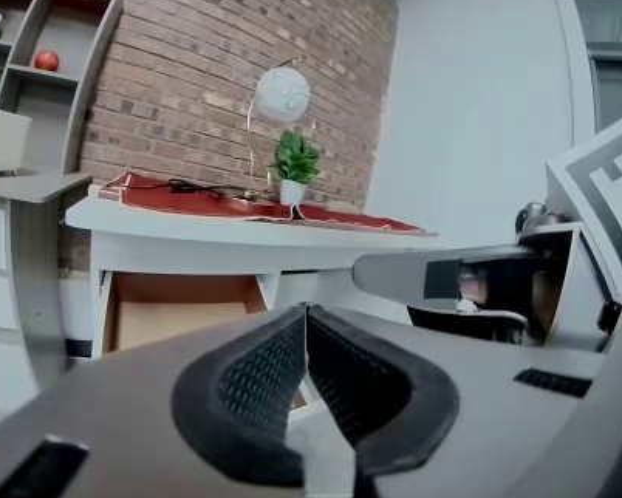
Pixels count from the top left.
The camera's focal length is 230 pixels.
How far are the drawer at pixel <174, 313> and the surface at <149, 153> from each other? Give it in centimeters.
Roughly 58.8 cm
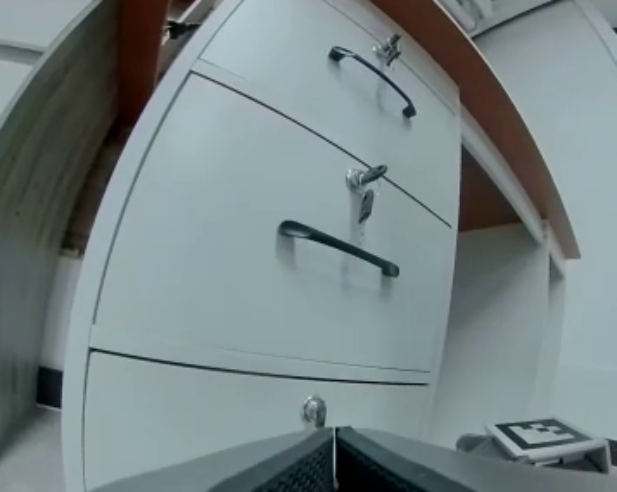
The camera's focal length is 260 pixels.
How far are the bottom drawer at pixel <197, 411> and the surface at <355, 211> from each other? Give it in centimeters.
Roughly 18.8 cm
